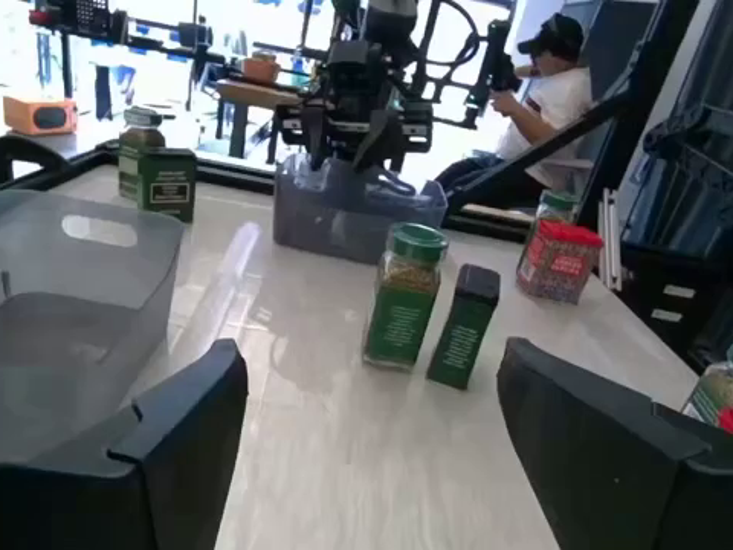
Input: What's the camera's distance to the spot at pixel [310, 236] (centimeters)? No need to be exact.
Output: 64 cm
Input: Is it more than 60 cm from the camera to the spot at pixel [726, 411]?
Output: No
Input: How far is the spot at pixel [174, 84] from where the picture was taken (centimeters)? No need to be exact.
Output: 302 cm
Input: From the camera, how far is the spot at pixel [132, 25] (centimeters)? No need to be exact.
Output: 286 cm
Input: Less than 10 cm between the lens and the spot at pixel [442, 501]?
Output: No
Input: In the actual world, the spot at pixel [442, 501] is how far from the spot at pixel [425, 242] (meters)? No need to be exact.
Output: 0.18 m
